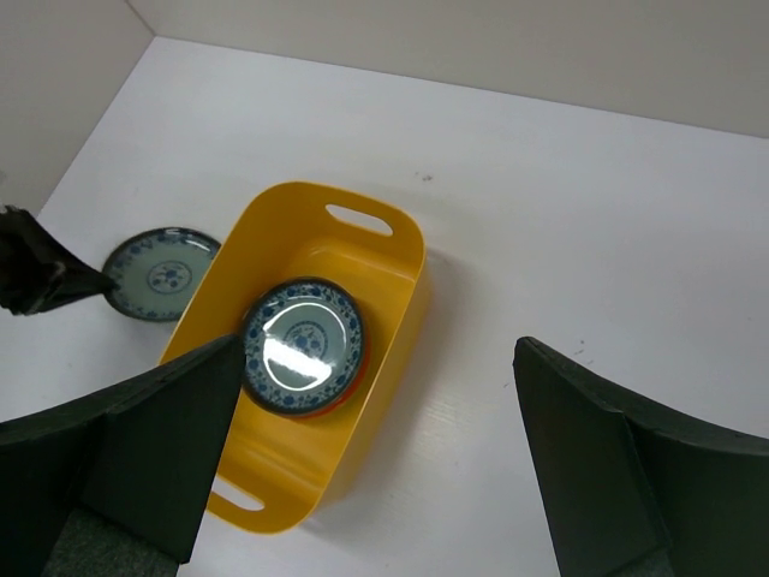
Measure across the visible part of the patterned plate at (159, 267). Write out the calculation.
True size: about 12.8 cm
Edges: (128, 315), (177, 228)
Size in pixels = sqrt((177 - 128)^2 + (315 - 228)^2) = 100 px
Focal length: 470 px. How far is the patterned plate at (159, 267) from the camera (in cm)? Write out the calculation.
Depth = focal length * true size / size in pixels = 470 * 12.8 / 100 = 60.2 cm
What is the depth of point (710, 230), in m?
0.489
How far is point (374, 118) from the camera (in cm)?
64.2
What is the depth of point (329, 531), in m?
0.473
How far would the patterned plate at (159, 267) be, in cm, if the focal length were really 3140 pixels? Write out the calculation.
Depth = focal length * true size / size in pixels = 3140 * 12.8 / 100 = 401.9 cm
